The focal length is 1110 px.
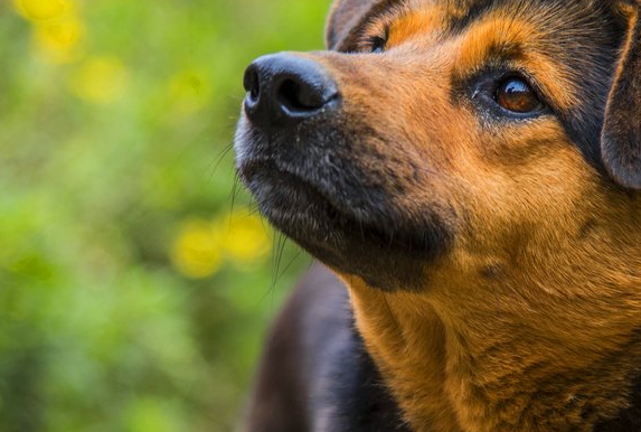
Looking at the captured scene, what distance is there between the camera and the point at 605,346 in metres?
3.00

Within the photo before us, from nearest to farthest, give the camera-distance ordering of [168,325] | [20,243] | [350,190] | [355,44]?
[350,190]
[355,44]
[20,243]
[168,325]

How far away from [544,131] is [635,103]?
0.81 feet

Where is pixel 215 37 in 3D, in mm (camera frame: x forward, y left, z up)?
(6704, 636, 1078)

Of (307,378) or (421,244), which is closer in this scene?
(421,244)

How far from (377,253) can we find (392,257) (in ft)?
0.13

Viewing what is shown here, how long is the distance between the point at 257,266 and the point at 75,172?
115cm

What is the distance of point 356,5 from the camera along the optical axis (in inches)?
152

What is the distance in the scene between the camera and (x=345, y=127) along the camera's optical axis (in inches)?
107

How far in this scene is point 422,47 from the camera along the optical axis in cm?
320

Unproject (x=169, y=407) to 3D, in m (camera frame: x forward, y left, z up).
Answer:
(5.58, 0.76, -0.96)

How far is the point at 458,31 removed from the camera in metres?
3.23

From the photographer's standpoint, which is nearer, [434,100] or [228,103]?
[434,100]

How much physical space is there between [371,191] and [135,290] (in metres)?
2.77

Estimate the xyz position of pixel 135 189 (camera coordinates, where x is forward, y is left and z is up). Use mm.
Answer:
(5978, 995, 142)

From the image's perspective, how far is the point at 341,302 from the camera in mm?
3920

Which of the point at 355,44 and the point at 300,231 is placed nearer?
the point at 300,231

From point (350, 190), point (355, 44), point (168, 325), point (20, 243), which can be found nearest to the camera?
point (350, 190)

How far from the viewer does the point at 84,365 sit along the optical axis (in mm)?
4869

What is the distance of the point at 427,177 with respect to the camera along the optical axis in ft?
9.23

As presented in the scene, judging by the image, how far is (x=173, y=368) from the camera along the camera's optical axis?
5.60 meters

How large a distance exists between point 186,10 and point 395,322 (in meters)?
4.36

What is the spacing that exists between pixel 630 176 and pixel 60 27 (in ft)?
11.4
